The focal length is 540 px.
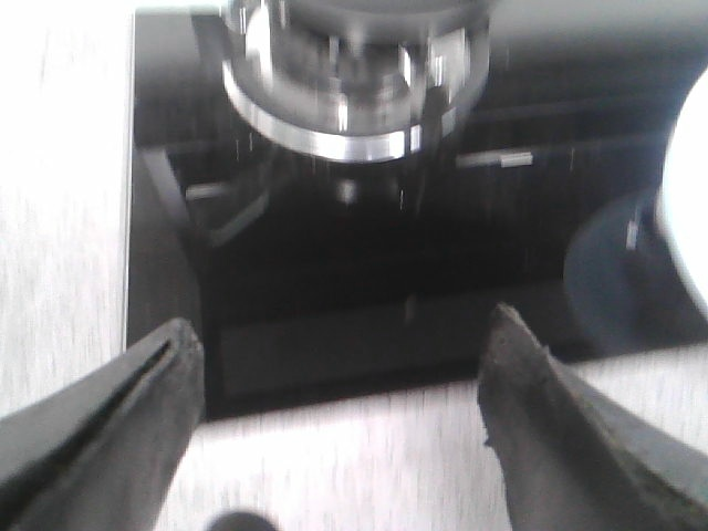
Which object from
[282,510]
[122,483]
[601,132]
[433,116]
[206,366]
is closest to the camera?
[122,483]

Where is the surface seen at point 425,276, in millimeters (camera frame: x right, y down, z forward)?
(39, 19, 297)

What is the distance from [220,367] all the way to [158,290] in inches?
2.19

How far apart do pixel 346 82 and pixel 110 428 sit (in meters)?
0.292

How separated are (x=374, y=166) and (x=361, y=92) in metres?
0.051

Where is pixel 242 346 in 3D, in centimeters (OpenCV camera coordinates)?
(-5.6, 5.3, 27.3)

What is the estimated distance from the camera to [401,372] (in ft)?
0.884

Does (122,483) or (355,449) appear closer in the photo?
(122,483)

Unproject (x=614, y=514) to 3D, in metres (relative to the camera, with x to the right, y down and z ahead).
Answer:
(0.034, 0.036, 0.071)

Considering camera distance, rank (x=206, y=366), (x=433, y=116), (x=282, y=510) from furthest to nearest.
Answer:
(x=433, y=116), (x=206, y=366), (x=282, y=510)

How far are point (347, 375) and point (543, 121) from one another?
8.38 inches

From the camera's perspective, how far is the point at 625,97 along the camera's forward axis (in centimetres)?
36.9

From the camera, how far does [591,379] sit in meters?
0.274

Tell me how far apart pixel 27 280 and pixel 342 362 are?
17.2cm

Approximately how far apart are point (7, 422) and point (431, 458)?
21.4 centimetres

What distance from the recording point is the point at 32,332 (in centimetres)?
27.5

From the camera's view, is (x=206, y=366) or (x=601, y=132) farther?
(x=601, y=132)

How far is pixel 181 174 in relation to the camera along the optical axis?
0.324 meters

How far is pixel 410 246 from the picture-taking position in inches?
12.04

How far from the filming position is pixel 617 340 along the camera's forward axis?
28.3 cm

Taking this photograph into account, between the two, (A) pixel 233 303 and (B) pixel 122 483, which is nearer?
(B) pixel 122 483

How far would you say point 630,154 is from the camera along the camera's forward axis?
1.133 feet

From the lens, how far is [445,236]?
1.018 feet
